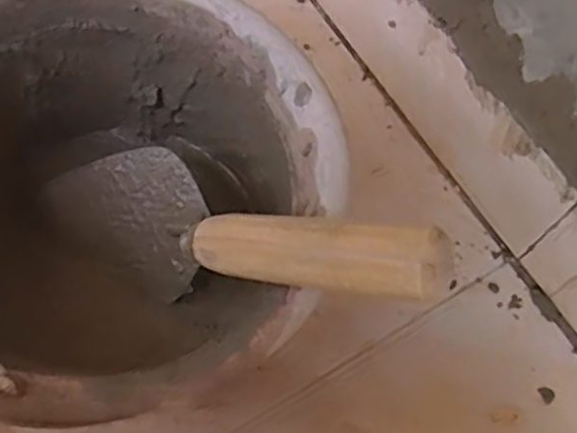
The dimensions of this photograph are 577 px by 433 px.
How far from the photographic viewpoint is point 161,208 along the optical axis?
0.411m

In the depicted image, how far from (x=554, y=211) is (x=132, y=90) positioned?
28.2cm

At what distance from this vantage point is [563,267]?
48.0 centimetres

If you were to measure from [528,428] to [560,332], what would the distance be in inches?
2.88

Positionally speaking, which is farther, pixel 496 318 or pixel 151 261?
pixel 496 318

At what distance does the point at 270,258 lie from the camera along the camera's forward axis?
32.1 centimetres

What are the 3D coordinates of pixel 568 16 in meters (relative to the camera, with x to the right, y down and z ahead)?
(0.146, -0.104, 0.368)

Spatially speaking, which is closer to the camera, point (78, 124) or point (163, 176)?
point (163, 176)

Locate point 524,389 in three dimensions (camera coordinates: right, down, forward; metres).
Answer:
(0.158, 0.116, 0.474)

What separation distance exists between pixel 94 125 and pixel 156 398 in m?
0.231

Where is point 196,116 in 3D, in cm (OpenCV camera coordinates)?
(-6.1, -6.7, 46.8)

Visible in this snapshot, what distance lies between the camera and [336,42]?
58.1 centimetres

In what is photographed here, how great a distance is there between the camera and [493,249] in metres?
0.516

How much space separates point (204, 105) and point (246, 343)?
0.190 metres

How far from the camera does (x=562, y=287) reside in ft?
1.572

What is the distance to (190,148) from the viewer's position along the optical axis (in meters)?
0.484

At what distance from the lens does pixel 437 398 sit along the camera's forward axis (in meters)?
0.471

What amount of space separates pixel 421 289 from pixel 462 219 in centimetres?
25.0

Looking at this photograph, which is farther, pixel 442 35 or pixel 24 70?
pixel 442 35

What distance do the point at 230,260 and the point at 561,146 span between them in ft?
0.704

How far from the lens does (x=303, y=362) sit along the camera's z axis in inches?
18.53

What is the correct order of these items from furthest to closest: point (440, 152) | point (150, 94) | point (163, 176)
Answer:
point (440, 152) → point (150, 94) → point (163, 176)

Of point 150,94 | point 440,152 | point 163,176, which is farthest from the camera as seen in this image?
point 440,152
